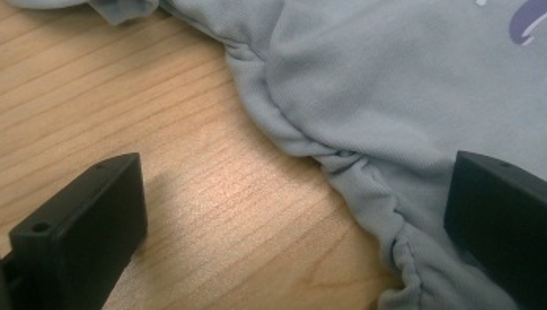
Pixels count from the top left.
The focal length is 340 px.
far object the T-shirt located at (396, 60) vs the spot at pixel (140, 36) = spot at pixel (140, 36)
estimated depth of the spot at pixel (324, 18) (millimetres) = 106
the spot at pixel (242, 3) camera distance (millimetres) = 101
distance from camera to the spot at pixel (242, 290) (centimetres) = 9.8
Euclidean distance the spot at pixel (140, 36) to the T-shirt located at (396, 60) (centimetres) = 8.9
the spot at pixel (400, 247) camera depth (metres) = 0.087
